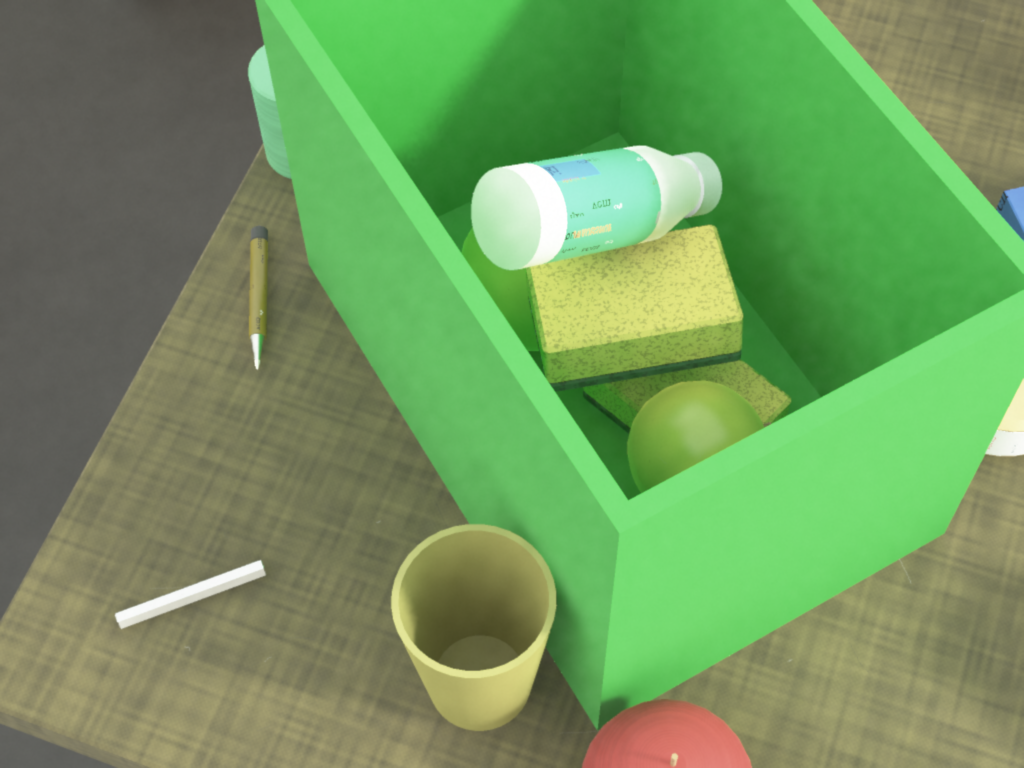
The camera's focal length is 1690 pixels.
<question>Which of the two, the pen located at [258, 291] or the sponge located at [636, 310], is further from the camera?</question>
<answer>The pen.</answer>
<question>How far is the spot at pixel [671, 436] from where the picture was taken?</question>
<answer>30 inches.</answer>
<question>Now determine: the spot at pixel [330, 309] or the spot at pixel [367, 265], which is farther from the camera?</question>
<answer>The spot at pixel [330, 309].</answer>
